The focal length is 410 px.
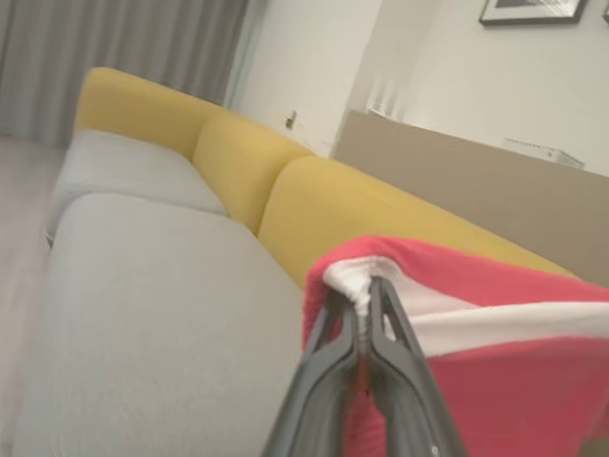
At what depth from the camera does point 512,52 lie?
1.427 metres

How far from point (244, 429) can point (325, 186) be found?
841 mm

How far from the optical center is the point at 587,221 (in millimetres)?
819

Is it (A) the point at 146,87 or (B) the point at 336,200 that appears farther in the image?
(A) the point at 146,87

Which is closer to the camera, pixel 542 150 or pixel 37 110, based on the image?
pixel 542 150

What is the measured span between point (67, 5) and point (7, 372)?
2.884 meters

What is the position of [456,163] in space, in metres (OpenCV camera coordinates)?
(0.459, -0.198, 1.198)

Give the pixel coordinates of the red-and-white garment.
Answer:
(517, 403)

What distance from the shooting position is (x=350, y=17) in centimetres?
194.2

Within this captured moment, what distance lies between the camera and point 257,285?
0.999 meters

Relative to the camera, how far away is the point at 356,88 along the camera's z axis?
5.952ft

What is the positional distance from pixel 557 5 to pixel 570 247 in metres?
0.928

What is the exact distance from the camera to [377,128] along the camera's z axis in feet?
5.245

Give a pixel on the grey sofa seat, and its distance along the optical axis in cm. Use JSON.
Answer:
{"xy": [159, 304], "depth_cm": 77.9}

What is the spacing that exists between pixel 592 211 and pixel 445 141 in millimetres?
531

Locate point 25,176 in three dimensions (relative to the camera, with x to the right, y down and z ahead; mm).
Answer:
(-1494, -278, 2376)

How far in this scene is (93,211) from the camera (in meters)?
1.178

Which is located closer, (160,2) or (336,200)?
(336,200)

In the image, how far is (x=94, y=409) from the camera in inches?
20.45
